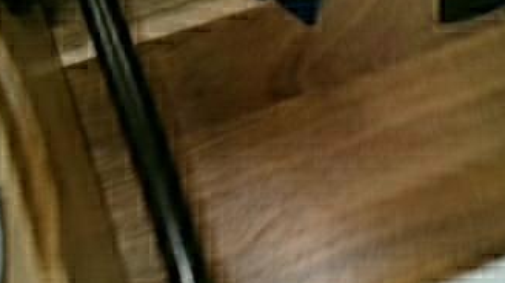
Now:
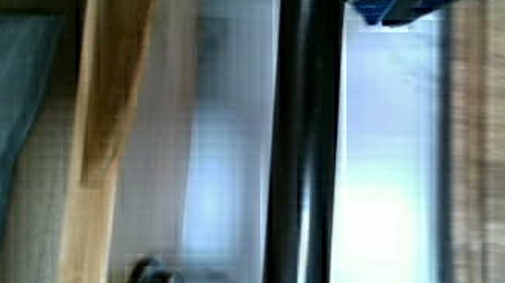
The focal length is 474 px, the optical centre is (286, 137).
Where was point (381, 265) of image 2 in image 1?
out of view
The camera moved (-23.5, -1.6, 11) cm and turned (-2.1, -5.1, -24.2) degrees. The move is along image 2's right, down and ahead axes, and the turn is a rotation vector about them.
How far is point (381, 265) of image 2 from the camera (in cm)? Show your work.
Match in image 1: out of view, so can't triangulate
Depth by eye ≈ 22.6 cm
